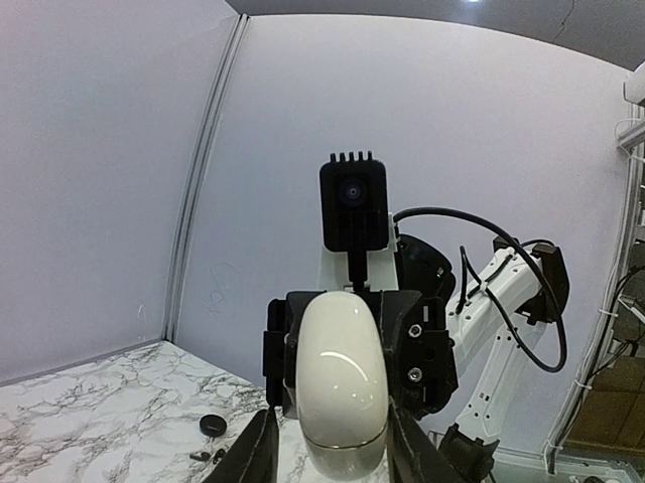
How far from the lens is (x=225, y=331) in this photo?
2.720 ft

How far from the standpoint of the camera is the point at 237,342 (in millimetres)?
817

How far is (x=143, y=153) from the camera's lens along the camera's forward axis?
67.7 centimetres

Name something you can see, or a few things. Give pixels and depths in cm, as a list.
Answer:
- case [343,377]: 7.4 cm
- black round puck [213,424]: 51.6 cm

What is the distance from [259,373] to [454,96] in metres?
0.789

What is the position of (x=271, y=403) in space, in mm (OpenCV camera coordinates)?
(-33, 89, 180)

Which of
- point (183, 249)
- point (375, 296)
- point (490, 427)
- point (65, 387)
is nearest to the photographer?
point (375, 296)

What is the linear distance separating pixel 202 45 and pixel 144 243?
0.528 meters

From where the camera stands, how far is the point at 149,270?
0.776m

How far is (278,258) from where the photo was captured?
779mm

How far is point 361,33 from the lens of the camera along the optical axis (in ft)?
2.346

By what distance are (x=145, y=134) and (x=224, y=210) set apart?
27.7 cm

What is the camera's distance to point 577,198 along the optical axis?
0.564m

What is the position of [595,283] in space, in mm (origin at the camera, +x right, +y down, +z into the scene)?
(547, 71, 549)

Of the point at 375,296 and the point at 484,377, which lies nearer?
the point at 375,296

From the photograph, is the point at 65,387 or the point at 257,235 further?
the point at 257,235

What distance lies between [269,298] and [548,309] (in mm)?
593

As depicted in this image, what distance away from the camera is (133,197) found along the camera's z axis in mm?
680
